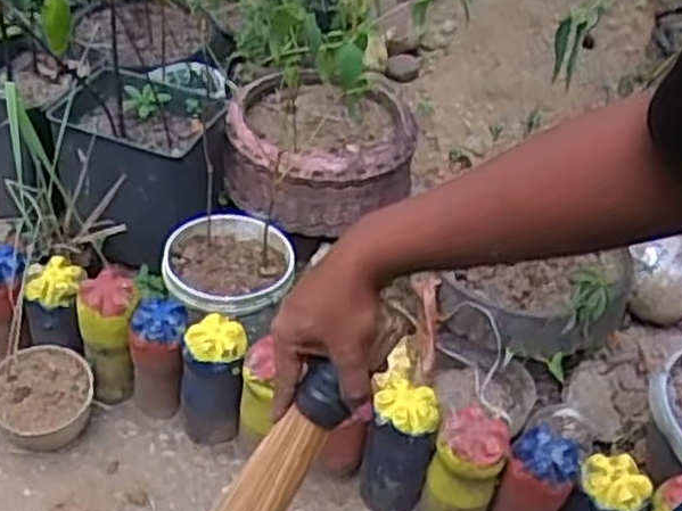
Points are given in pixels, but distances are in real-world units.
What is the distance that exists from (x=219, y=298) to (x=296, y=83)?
484mm

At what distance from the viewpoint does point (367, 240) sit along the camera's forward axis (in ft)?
1.65

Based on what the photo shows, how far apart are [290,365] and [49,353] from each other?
31.11 inches

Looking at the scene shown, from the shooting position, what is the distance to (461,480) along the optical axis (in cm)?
111.6

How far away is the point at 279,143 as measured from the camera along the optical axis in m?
1.46

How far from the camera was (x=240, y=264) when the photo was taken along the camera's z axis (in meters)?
1.29

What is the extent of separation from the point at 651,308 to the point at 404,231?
108.1cm

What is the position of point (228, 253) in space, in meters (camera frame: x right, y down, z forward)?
(-0.175, -0.004, 1.305)

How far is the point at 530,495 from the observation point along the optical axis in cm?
110.7

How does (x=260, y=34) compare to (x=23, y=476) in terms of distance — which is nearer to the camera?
(x=23, y=476)

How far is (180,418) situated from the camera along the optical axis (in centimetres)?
128.6

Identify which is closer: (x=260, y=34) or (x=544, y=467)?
(x=544, y=467)

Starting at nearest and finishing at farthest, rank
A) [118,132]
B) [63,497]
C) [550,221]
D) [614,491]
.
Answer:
[550,221], [614,491], [63,497], [118,132]

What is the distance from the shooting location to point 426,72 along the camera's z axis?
209.9 cm

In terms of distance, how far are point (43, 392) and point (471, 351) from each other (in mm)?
628

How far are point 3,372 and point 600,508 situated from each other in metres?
0.84

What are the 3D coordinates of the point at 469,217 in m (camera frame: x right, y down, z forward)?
(0.072, -0.021, 0.482)

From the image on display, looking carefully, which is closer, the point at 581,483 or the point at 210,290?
the point at 581,483

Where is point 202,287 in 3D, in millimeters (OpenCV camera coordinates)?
(-207, 47, 1252)

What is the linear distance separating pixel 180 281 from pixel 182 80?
0.45 meters

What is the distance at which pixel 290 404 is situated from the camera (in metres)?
0.58

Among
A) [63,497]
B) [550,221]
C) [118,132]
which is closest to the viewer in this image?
[550,221]

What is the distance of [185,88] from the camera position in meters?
1.48
